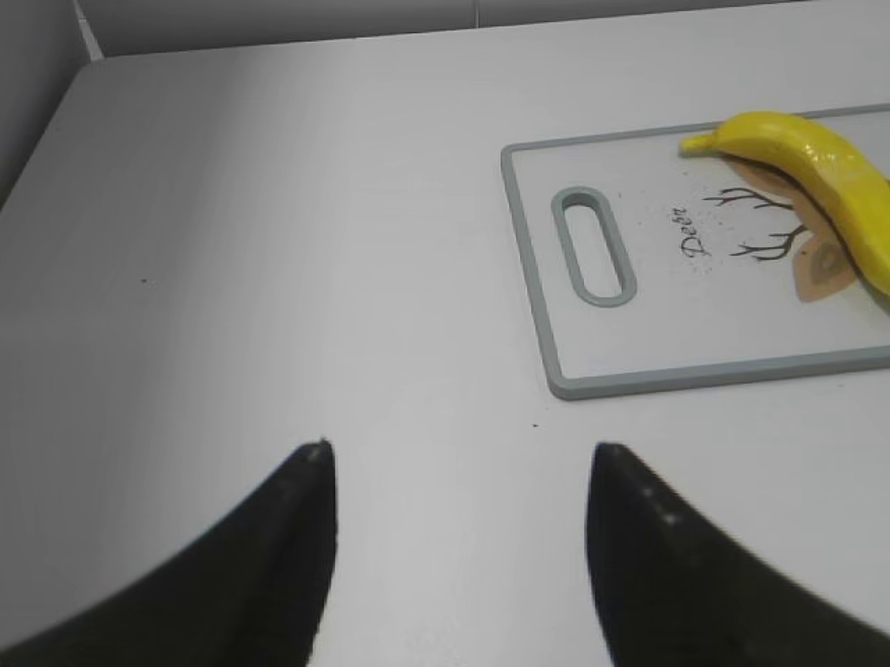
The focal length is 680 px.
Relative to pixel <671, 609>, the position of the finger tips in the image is higher.
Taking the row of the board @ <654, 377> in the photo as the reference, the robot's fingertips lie below it.
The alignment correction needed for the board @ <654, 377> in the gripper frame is 0.112 m to the right and 0.095 m down.
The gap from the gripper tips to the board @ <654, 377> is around 0.287 m.
